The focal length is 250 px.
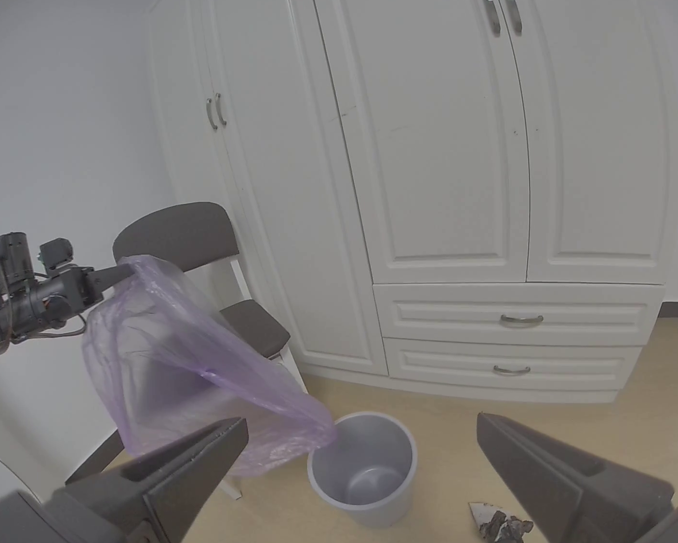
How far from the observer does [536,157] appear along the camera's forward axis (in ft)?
1.311

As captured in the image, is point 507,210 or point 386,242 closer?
point 507,210

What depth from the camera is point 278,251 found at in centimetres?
80.4

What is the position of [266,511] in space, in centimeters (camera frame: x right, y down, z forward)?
(-21.8, 66.3, 50.4)

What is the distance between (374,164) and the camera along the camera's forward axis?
56.4 centimetres

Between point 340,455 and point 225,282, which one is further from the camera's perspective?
point 225,282

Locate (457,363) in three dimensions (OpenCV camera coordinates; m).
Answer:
(0.359, 0.276, 0.675)

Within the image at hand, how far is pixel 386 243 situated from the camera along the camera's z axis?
631mm

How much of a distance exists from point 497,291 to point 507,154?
1.038 feet

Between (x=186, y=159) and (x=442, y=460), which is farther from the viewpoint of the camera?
(x=186, y=159)

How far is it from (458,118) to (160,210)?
0.839m

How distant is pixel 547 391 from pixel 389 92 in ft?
3.057

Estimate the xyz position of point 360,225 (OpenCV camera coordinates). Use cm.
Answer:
(5.4, -11.9, 64.3)

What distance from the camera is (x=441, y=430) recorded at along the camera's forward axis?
643mm

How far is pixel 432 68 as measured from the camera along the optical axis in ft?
1.383

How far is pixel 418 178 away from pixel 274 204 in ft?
1.385

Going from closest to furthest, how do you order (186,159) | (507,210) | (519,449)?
(519,449)
(507,210)
(186,159)

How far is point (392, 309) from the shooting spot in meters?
0.698

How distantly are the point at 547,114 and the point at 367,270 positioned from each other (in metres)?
0.562

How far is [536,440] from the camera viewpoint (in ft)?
0.174

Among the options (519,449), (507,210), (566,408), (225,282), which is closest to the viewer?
(519,449)

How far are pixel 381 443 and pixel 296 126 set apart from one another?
2.741 ft

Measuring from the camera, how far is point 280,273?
0.843 m
